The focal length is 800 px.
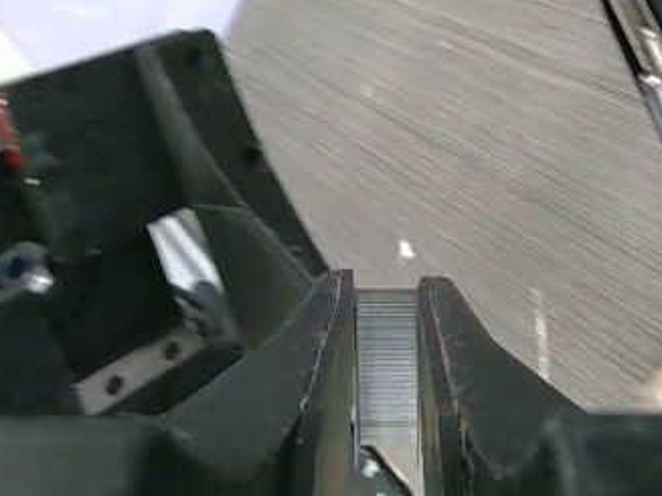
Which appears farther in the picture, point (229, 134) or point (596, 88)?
point (596, 88)

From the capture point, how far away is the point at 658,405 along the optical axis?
32.5cm

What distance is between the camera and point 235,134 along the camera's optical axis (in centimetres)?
22.5

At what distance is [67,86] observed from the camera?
0.708 ft

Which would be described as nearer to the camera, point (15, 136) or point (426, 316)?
point (426, 316)

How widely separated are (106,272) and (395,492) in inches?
9.68

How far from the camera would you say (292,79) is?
59.4cm

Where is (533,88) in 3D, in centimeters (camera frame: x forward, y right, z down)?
(41.3, 10.8, -8.5)

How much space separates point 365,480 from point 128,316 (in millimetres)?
240

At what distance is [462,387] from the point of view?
0.297 feet

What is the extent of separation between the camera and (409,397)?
0.155 metres

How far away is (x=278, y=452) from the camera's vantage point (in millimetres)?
69

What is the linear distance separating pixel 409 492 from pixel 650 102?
0.760 feet

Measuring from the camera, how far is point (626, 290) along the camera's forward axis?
1.140ft

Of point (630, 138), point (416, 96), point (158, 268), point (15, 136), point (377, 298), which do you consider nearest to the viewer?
point (377, 298)

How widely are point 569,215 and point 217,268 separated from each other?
207mm

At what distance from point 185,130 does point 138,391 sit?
0.257ft

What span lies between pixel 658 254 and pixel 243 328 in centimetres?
19.8

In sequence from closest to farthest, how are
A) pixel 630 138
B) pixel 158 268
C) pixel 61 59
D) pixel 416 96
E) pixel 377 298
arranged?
pixel 377 298
pixel 158 268
pixel 630 138
pixel 416 96
pixel 61 59

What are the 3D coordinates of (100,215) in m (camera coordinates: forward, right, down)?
(0.223, -0.063, -0.009)

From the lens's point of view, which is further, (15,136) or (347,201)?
(347,201)

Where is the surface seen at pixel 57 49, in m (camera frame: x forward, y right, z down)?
(0.682, -0.230, -0.168)

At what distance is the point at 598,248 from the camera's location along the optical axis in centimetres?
36.3
